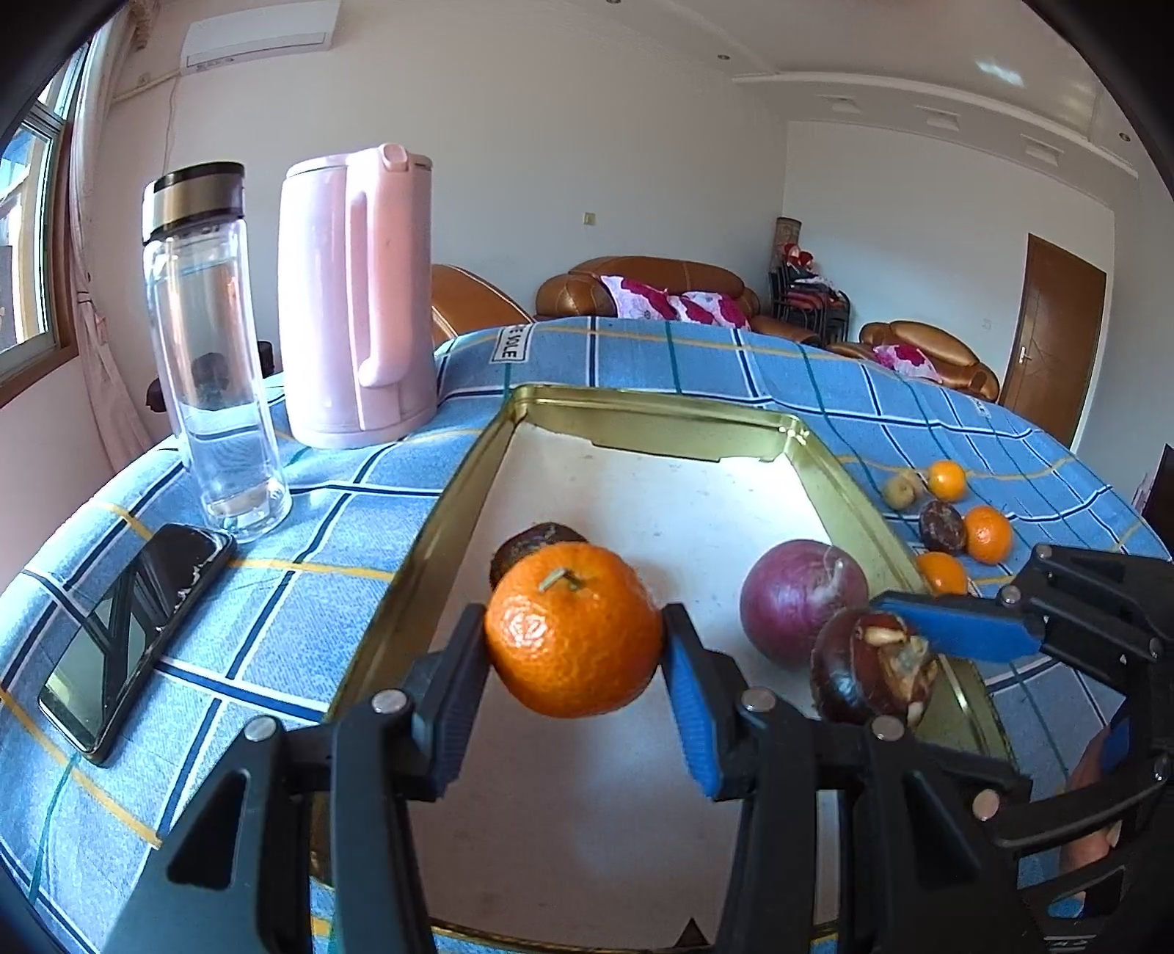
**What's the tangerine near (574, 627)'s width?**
Approximately 40 millimetres

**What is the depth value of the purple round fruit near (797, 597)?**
Approximately 138 millimetres

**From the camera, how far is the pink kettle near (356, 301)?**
Approximately 251 millimetres

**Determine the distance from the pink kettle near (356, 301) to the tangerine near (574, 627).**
Approximately 266 millimetres

